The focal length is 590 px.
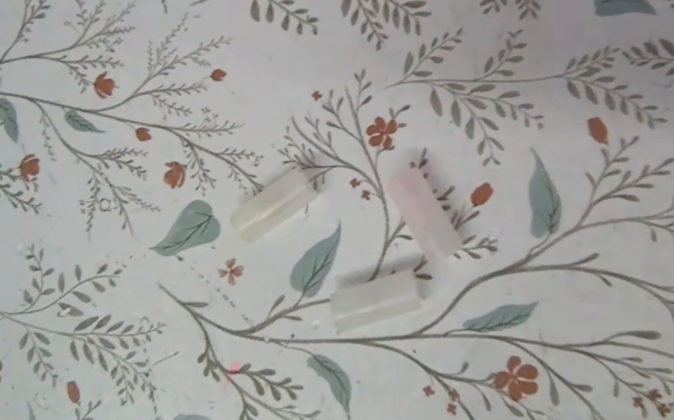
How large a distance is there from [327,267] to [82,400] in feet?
0.426

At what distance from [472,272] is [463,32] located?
0.093 metres

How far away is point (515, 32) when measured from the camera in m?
0.237

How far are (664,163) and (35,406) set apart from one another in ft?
0.956

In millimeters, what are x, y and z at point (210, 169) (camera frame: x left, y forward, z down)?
(58, 263, -18)

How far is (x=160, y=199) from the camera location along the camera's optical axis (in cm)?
26.8

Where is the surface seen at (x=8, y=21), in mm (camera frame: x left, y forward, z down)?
(167, 287, -90)

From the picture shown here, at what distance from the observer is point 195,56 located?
0.874 feet

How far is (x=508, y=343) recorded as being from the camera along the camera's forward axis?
0.235 m

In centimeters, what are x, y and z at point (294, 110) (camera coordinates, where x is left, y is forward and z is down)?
(1.9, 25.6, -4.2)

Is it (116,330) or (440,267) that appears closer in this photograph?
(440,267)

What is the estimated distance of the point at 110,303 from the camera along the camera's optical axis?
0.272 metres

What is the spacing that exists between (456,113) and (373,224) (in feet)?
0.183

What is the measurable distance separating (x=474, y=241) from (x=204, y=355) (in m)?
0.126

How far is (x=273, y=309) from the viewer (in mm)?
256

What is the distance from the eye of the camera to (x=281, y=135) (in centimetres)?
25.7

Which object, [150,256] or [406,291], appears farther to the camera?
[150,256]

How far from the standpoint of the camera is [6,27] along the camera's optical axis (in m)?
0.288

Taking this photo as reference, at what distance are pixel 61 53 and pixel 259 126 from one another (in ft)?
0.360

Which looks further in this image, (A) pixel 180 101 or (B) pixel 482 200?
(A) pixel 180 101

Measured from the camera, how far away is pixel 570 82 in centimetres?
23.3
